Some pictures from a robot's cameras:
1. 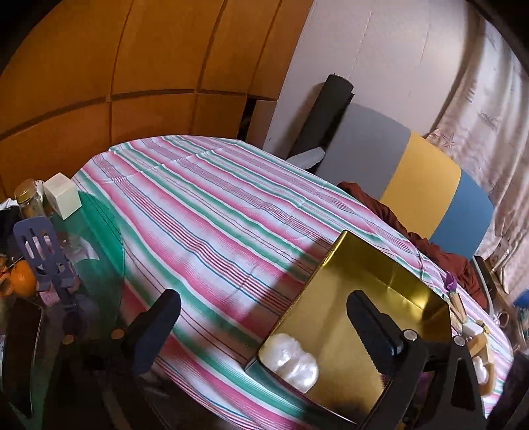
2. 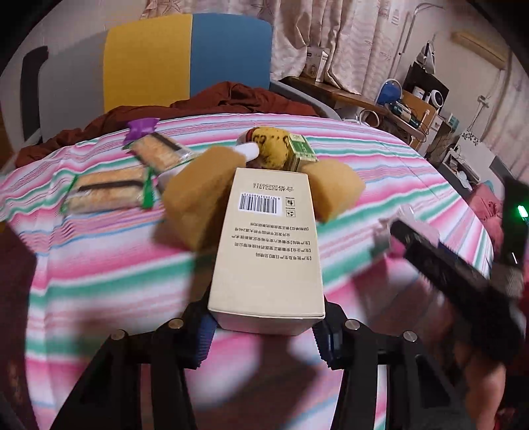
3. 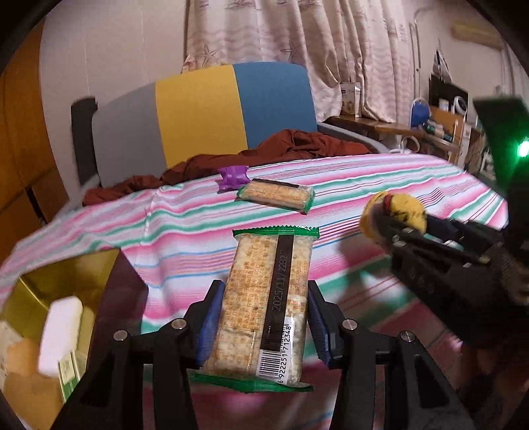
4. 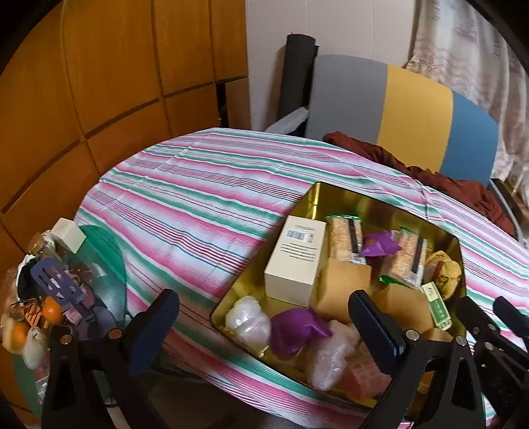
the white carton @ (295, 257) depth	215mm
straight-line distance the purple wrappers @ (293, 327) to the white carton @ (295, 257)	74mm
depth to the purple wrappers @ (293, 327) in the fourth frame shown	172mm
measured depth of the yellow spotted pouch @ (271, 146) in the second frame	210mm
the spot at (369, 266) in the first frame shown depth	334mm
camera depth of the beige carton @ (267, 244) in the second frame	100mm
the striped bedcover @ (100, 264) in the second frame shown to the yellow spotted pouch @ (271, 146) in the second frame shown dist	204mm
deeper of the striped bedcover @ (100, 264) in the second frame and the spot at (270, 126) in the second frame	the spot at (270, 126) in the second frame
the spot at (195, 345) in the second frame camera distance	69mm
